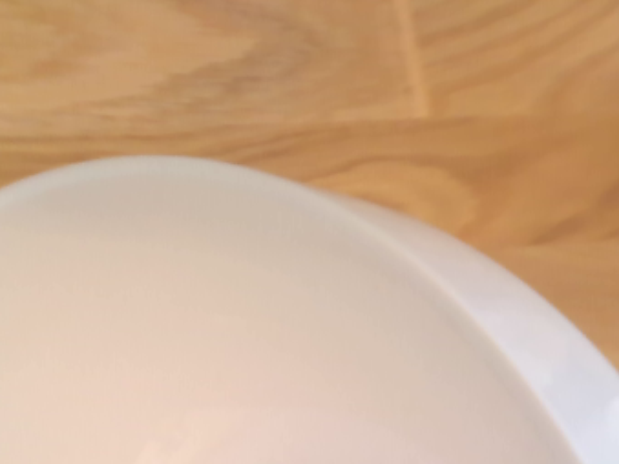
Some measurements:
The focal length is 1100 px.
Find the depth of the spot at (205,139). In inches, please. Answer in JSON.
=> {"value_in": 14.3}
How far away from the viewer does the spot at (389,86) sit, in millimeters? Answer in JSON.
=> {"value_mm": 384}
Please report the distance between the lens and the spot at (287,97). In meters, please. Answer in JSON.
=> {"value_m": 0.374}
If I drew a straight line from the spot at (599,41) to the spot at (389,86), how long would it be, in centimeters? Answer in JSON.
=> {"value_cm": 9.0}
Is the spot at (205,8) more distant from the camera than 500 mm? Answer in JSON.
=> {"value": false}
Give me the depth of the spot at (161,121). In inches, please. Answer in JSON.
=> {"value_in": 14.2}
